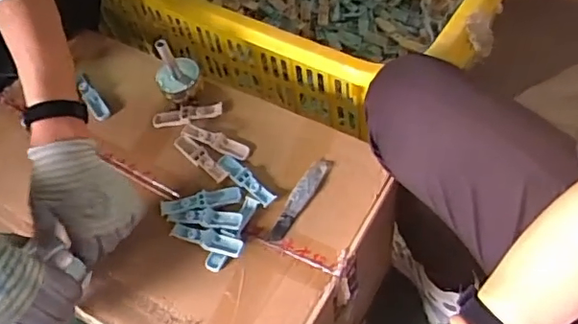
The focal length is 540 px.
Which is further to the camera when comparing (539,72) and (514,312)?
(539,72)

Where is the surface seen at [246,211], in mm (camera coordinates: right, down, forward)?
(-52, 60, 659)

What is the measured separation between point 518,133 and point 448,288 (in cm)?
34.5

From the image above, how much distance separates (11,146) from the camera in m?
0.752

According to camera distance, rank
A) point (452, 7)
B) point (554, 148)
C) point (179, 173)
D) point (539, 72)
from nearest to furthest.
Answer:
point (554, 148)
point (179, 173)
point (452, 7)
point (539, 72)

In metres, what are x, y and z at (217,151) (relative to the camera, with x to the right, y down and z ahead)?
(-0.094, -0.013, 0.712)

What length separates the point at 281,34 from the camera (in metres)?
0.746

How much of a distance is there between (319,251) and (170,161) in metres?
0.234

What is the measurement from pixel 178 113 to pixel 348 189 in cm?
25.9

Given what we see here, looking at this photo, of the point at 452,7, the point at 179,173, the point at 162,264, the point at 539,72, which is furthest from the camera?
the point at 539,72

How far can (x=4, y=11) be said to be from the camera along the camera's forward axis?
24.94 inches

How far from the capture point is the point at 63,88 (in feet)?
2.101

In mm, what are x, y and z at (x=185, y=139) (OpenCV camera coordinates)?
(-138, -30, 724)

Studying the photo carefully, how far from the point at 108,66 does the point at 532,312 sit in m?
0.652

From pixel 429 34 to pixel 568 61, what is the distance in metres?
0.516

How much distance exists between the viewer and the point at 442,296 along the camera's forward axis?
33.37 inches

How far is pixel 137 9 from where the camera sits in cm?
100.4

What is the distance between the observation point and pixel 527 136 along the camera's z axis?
1.876 ft

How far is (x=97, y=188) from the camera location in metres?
0.604

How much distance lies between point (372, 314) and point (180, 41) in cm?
57.8

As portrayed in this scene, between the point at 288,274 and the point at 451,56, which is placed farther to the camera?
the point at 451,56

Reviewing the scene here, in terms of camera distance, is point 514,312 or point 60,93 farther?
point 60,93

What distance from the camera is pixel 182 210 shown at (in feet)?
2.187
